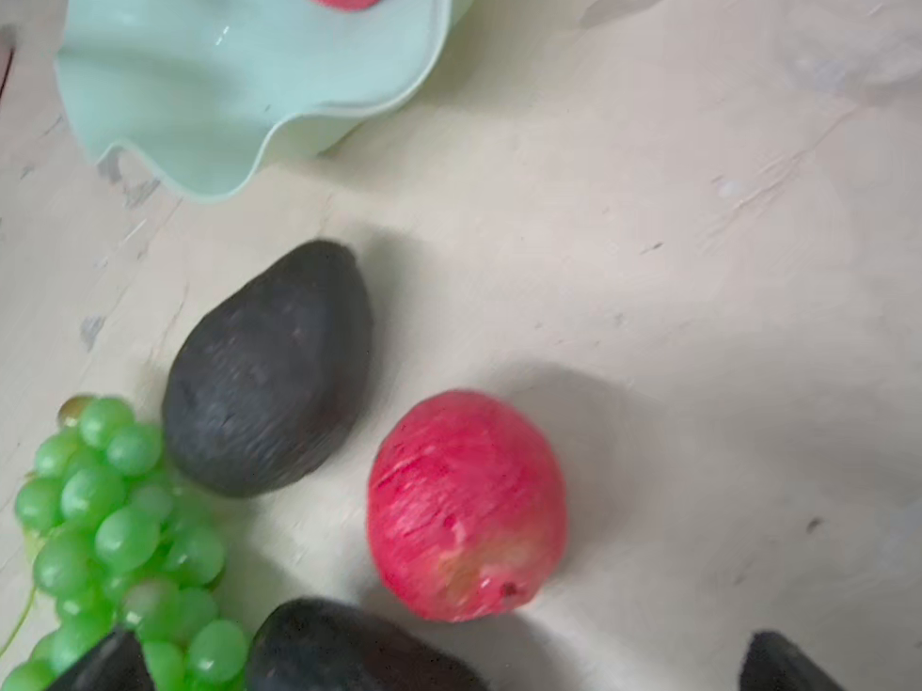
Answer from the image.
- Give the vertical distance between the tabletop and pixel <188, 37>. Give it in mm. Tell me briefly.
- Its height is 22 millimeters.
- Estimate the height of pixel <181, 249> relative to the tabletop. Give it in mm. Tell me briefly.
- Its height is 0 millimeters.
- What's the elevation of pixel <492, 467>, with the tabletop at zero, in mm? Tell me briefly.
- Its height is 51 millimeters.
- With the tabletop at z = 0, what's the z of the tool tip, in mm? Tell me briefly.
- I'd estimate 110 millimeters.
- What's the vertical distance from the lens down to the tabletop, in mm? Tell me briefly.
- It's 207 millimeters up.
